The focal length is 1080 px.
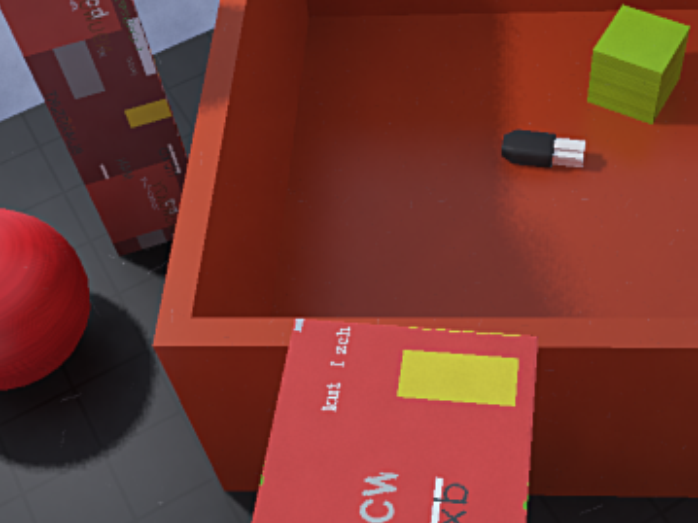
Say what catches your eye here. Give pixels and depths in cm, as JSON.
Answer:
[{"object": "box", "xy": [86, 51], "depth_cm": 44.0}, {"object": "plug", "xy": [541, 150], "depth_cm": 53.5}, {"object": "cube", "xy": [636, 63], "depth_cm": 52.9}]

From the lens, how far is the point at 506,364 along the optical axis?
0.251 metres

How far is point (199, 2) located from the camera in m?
0.893

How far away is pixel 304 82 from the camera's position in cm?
59.4

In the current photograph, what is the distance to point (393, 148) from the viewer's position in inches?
22.06

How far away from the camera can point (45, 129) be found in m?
0.597

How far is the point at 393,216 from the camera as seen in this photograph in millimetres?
535

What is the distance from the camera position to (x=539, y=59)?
58.7cm

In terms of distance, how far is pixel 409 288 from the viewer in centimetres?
50.9
